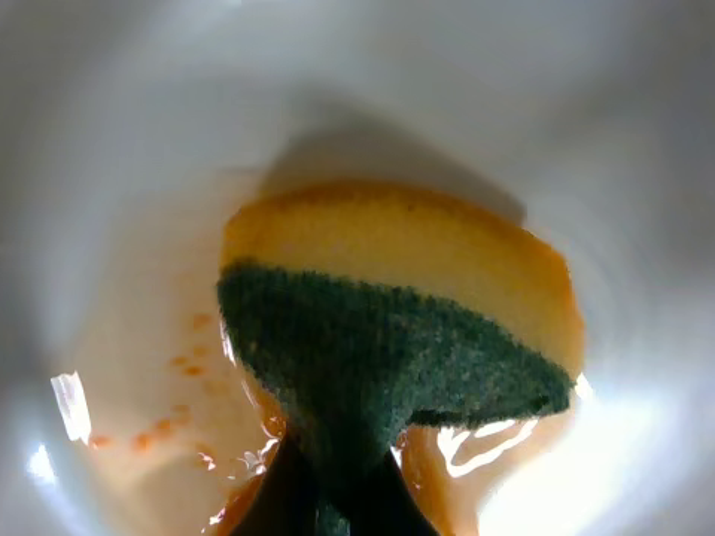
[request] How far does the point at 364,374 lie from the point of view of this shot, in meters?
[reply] Looks like 0.079 m.
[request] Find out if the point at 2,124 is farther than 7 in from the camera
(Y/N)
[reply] N
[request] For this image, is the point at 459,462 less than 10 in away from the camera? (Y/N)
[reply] Y
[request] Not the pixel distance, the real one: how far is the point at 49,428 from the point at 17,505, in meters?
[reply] It comes to 0.018 m.
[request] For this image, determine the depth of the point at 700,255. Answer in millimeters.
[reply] Close to 99 mm.
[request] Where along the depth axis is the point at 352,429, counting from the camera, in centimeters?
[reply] Maybe 7.8 cm.
